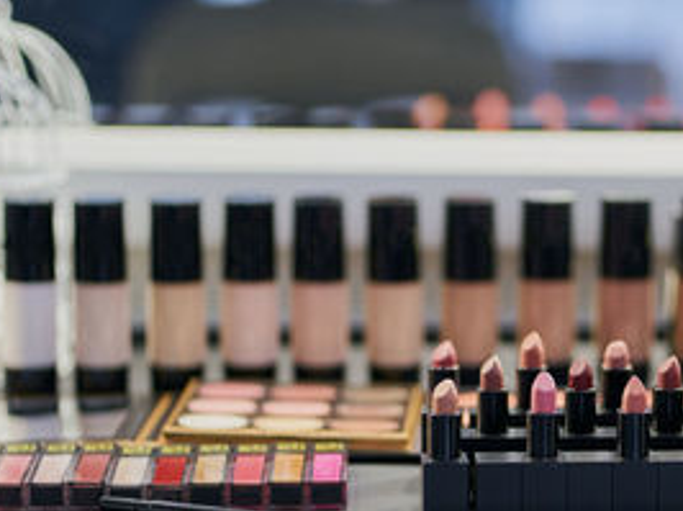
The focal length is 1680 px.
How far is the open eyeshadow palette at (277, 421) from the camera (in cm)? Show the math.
Endpoints: (169, 412), (420, 419)
Physical size ≈ 19.8 cm
Size in pixels = √((420 − 169)² + (419 − 412)²) = 251 px
Depth = focal length × physical size / size in pixels = 1680 × 19.8 / 251 = 132.5 cm
